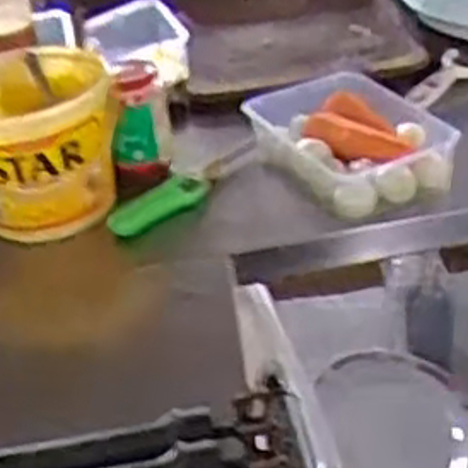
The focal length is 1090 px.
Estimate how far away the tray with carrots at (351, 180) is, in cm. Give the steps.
Edges: (261, 94), (437, 194)
Real size ≈ 21.9 cm
Apparent size = sqrt((437 - 261)^2 + (194 - 94)^2) = 202 px
Depth = focal length * real size / apparent size = 1090 * 21.9 / 202 = 118.2 cm
